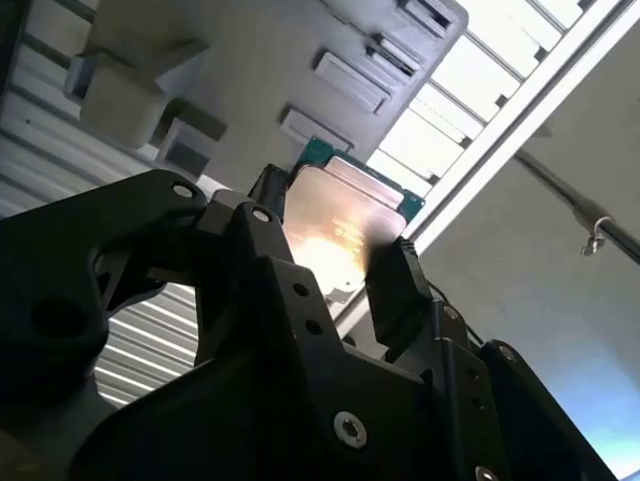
Let me check the distance from point (213, 234) to the cpu at pixel (339, 221). (Unit: millimeters) Leave out the unit.
52
What's the depth to point (329, 349), in millimeters? Leave out the unit.
75
depth of the cpu at pixel (339, 221)
(Unit: millimeters) Leave out the unit.
143
Depth reading at point (542, 98), in millimeters? Leave out the unit.
324
